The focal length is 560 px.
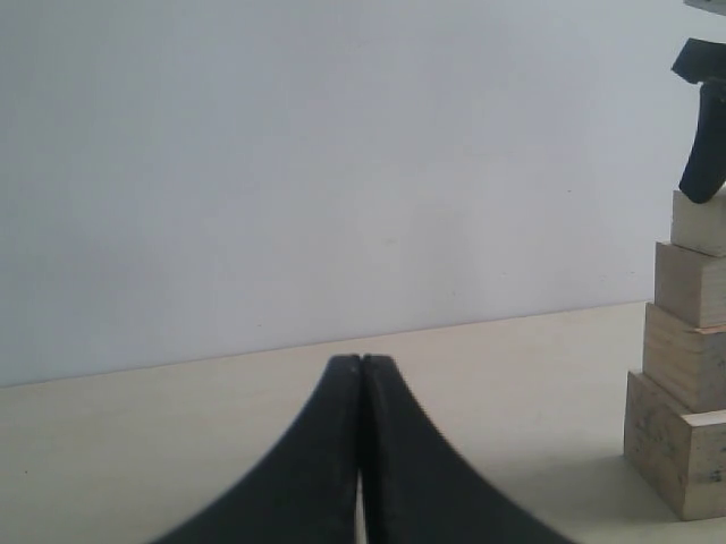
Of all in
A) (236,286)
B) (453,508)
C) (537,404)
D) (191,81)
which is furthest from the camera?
(236,286)

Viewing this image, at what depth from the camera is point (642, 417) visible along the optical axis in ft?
1.443

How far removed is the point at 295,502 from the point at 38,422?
0.658 metres

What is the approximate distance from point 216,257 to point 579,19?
20.25 inches

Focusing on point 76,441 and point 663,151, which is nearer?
point 76,441

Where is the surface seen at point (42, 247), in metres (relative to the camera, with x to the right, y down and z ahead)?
(-0.368, 0.001, 0.652)

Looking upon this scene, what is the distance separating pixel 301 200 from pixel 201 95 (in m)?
0.162

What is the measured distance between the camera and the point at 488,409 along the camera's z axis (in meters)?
0.552

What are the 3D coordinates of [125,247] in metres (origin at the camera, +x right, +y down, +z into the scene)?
(-0.279, 0.001, 0.665)

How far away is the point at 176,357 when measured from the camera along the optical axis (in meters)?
0.712

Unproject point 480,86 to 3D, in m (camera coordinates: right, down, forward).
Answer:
(0.142, -0.190, 0.665)

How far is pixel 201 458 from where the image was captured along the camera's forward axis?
1.701 ft

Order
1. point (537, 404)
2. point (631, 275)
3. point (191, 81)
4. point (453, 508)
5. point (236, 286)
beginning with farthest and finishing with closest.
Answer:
point (631, 275) → point (236, 286) → point (191, 81) → point (537, 404) → point (453, 508)

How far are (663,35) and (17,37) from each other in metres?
0.727

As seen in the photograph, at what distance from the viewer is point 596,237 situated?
74.2 cm

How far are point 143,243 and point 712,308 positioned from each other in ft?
1.882

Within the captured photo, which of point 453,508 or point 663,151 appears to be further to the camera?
point 663,151

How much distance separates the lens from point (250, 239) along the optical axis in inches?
26.84

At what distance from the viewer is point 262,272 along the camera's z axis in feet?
2.282

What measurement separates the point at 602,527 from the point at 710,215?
9.07 inches

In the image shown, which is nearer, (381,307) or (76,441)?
(76,441)

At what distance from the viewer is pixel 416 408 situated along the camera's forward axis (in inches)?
3.69

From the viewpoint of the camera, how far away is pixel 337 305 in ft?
2.364
